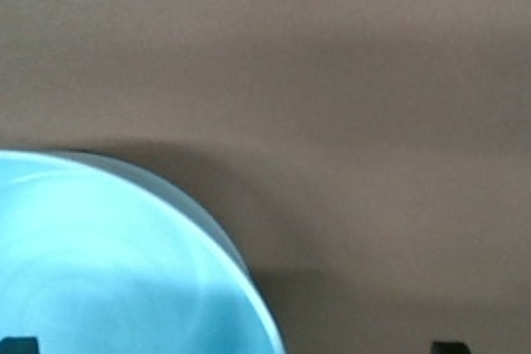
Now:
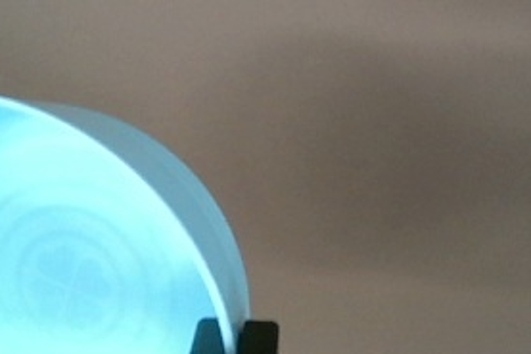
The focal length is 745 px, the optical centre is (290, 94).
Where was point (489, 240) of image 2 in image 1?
out of view
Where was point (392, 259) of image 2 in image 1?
out of view
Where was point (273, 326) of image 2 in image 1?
on the gripper
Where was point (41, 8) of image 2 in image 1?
out of view
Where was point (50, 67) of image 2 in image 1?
out of view
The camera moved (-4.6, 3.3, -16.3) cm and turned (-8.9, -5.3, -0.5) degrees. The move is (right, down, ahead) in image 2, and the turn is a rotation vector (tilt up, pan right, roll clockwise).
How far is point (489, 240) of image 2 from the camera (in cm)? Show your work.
Match in image 1: out of view, so can't triangulate
Depth ~ 38.3 cm
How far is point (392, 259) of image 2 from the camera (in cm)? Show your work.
Match in image 1: out of view, so can't triangulate
Depth ~ 39.2 cm
